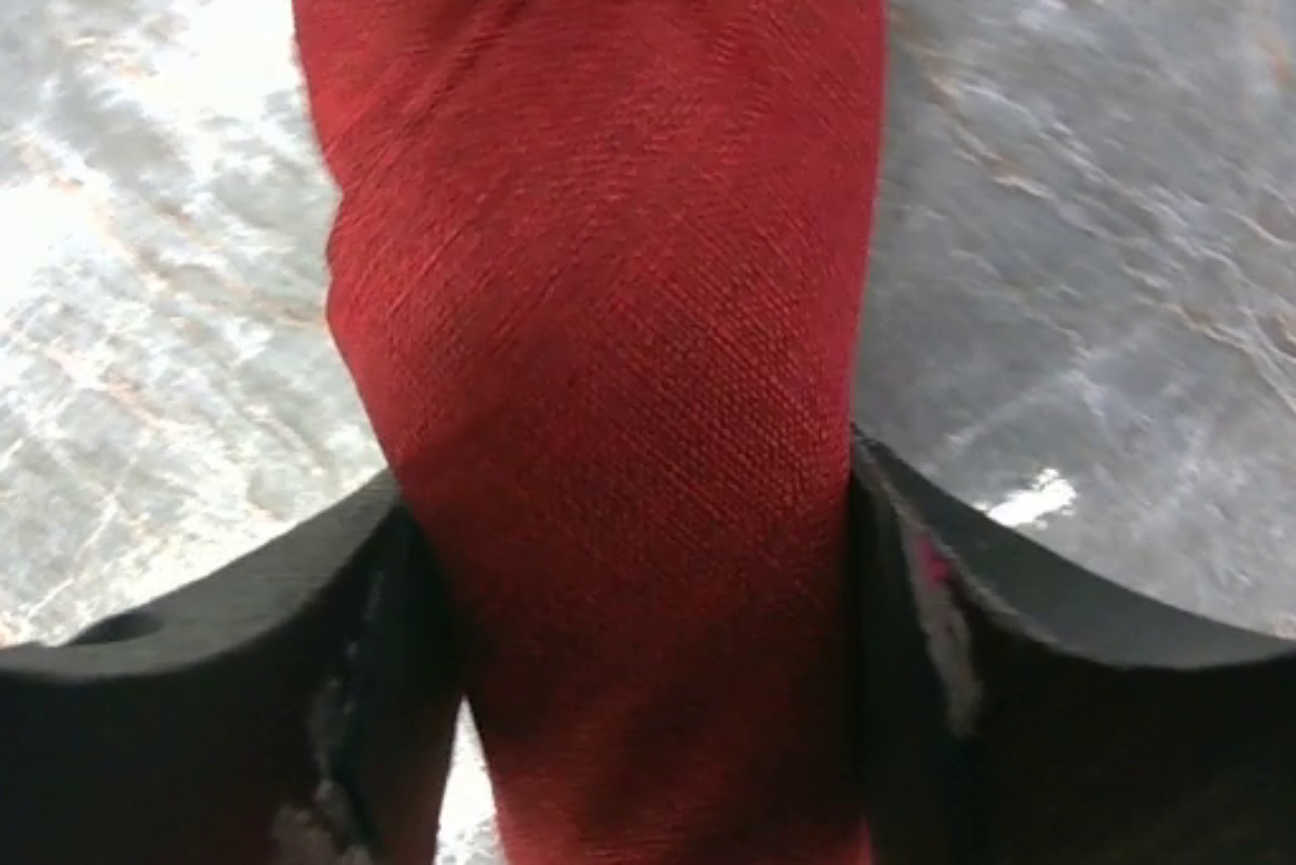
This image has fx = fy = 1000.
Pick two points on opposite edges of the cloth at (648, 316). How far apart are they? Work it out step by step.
Real size ≈ 6.0 cm
Edges: (347, 356), (857, 289)
Size in pixels = √((857 − 347)² + (356 − 289)²) = 514 px
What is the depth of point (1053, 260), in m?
0.14
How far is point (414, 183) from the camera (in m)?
0.11
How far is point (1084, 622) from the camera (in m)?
0.07
